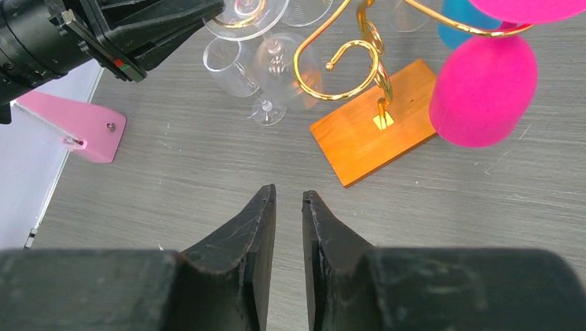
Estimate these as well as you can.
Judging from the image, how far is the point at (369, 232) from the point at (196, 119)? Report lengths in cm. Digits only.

39.3

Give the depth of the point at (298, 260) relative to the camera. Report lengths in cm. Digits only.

52.3

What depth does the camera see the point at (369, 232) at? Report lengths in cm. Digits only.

50.3

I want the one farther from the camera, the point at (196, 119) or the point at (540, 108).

point at (196, 119)

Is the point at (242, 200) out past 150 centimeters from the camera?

No.

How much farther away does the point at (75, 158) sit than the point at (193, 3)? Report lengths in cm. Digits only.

49.7

